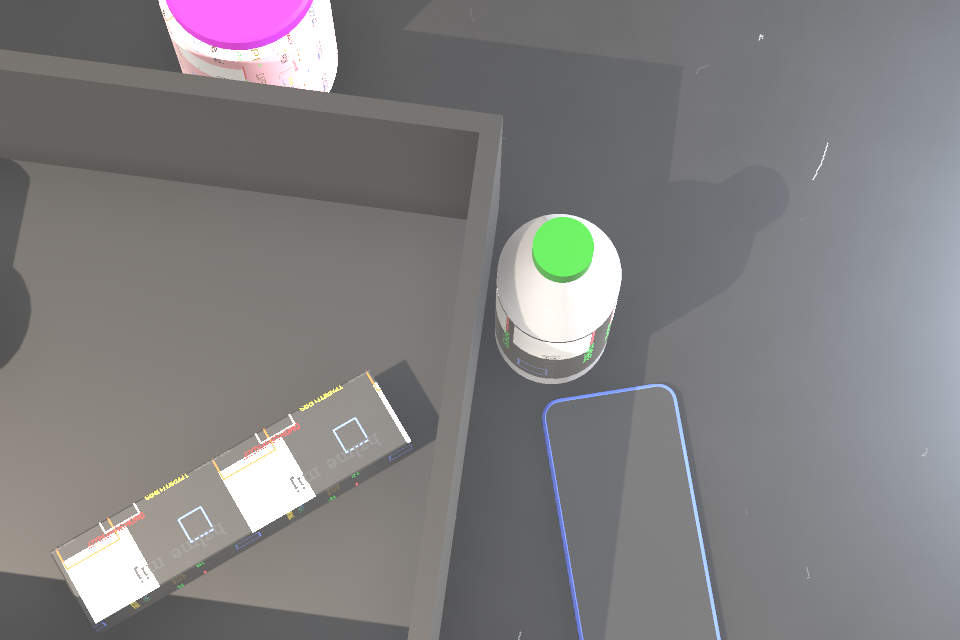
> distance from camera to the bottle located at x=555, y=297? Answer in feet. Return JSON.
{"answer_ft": 4.1}
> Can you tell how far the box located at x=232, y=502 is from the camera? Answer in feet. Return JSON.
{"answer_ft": 4.4}
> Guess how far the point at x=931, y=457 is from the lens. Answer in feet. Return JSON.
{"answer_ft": 4.5}
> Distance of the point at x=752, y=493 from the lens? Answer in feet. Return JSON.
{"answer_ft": 4.5}
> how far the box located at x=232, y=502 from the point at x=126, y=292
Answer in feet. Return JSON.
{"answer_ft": 0.5}
